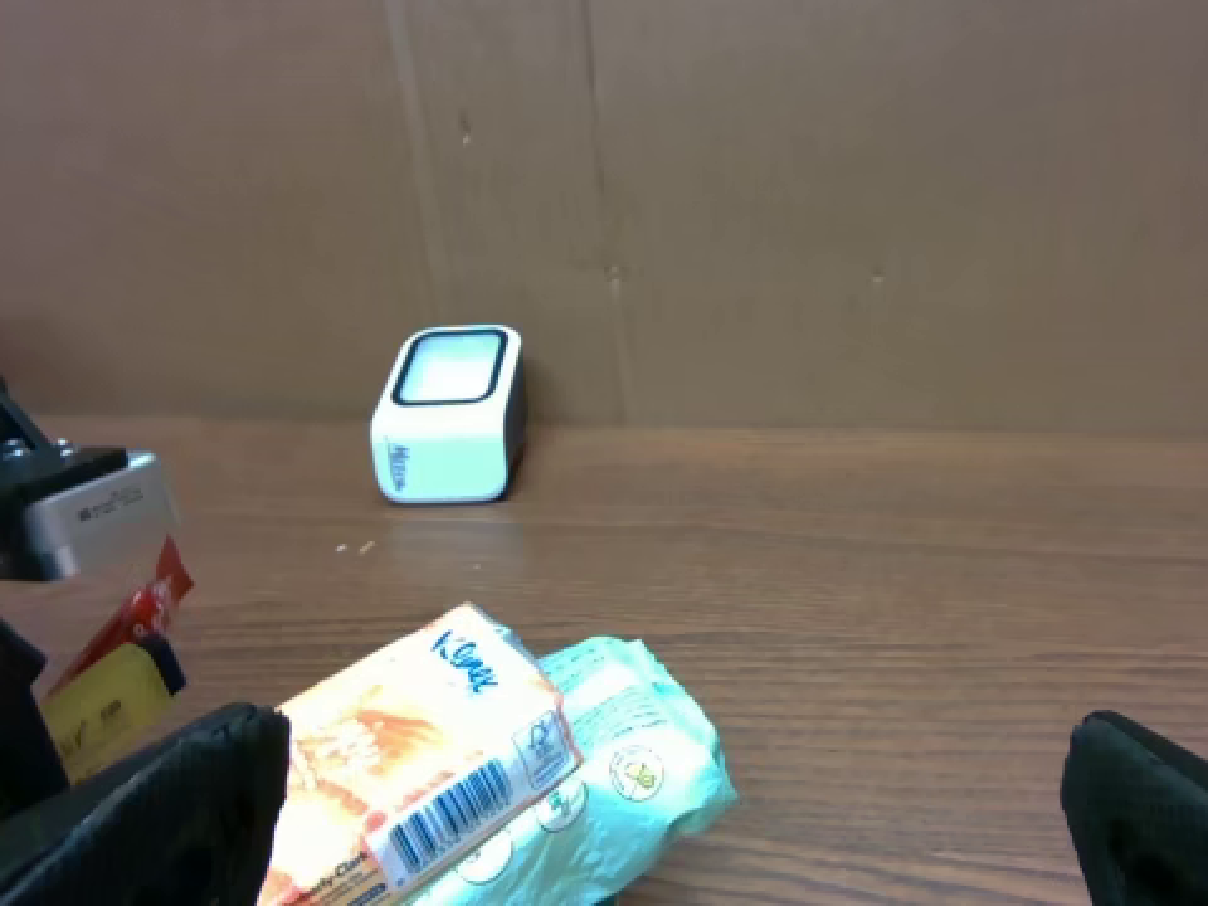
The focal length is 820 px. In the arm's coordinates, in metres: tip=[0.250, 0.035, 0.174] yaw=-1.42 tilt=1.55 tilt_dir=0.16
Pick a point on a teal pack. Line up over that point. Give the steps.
Teal pack: pixel (648, 791)
Spot straight below the gripper: below the picture
Error right in the picture ≈ -0.012 m
Error up in the picture ≈ 0.065 m
Picture right, in the arm's axes = (cos(yaw), sin(yaw)) = (cos(-1.42), sin(-1.42)) = (0.150, -0.989)
Picture up, in the arm's axes = (-sin(yaw), cos(yaw)) = (0.989, 0.150)
Move = error right * picture right + error up * picture up = -0.012 * (0.150, -0.989) + 0.065 * (0.989, 0.150) = (0.062, 0.022) m
Goal = tip + move = (0.250, 0.035) + (0.062, 0.022) = (0.312, 0.057) m
Length of the move = sqrt(0.062^2 + 0.022^2) = 0.066 m
Lined up before moving (within 0.02 m)? 0.066 >= 0.02, so no
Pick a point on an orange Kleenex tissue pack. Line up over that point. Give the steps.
Orange Kleenex tissue pack: pixel (436, 746)
Spot straight below the gripper: below the picture
Error right in the picture ≈ -0.057 m
Error up in the picture ≈ 0.060 m
Picture right, in the arm's axes = (cos(yaw), sin(yaw)) = (cos(-1.42), sin(-1.42)) = (0.150, -0.989)
Picture up, in the arm's axes = (-sin(yaw), cos(yaw)) = (0.989, 0.150)
Move = error right * picture right + error up * picture up = -0.057 * (0.150, -0.989) + 0.060 * (0.989, 0.150) = (0.051, 0.065) m
Goal = tip + move = (0.250, 0.035) + (0.051, 0.065) = (0.301, 0.100) m
Length of the move = sqrt(0.051^2 + 0.065^2) = 0.083 m
Lined up before moving (within 0.02 m)? 0.083 >= 0.02, so no
